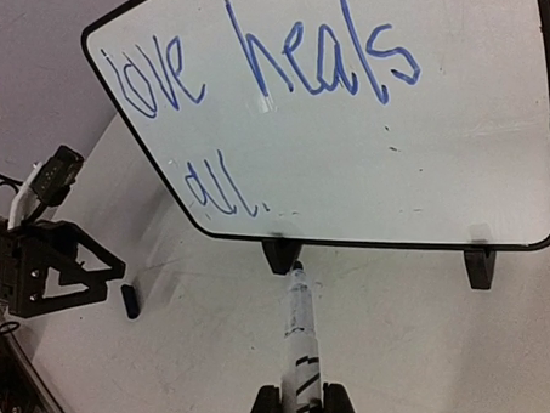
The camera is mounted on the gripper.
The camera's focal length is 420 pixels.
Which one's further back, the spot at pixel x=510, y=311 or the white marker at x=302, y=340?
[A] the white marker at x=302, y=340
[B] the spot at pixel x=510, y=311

B

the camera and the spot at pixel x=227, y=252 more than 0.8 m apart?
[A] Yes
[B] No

B

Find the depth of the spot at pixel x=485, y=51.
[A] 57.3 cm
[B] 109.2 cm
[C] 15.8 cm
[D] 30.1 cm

C

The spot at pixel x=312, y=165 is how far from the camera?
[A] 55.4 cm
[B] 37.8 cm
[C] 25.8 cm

C

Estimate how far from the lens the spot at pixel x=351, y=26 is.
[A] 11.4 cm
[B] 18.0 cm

B

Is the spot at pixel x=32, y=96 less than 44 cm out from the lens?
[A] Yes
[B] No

B

